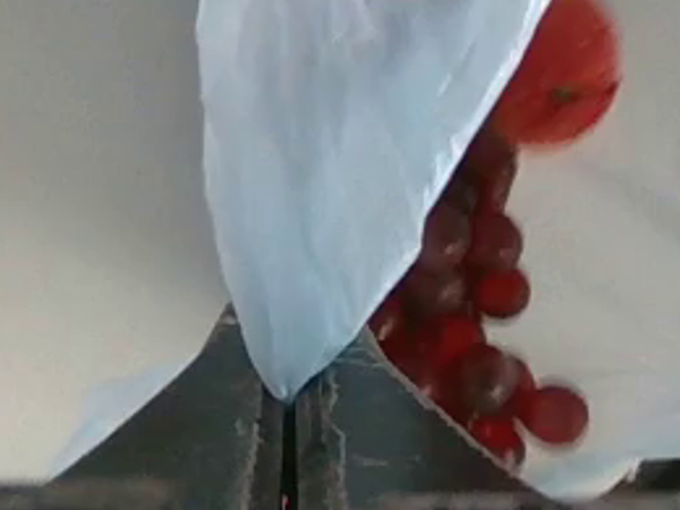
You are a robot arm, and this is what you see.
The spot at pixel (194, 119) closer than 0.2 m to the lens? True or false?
false
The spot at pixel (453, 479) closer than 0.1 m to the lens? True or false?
true
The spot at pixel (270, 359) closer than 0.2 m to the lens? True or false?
true
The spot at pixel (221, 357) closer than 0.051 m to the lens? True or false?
false
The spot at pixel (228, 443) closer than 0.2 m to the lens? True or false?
true
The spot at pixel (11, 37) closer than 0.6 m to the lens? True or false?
true
